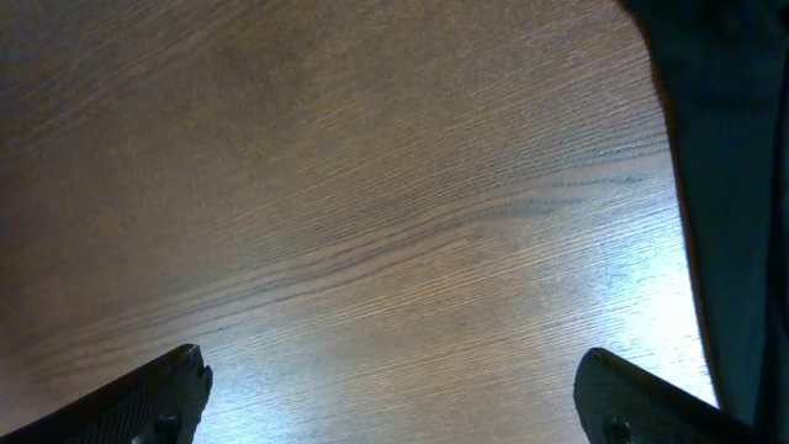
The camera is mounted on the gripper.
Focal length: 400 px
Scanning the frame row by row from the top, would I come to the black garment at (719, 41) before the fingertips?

yes

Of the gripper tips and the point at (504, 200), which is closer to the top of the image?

the point at (504, 200)

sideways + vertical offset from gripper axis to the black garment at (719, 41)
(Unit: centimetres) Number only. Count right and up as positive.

[+16.2, +7.0]

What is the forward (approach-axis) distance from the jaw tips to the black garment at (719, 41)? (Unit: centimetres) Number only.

14.5

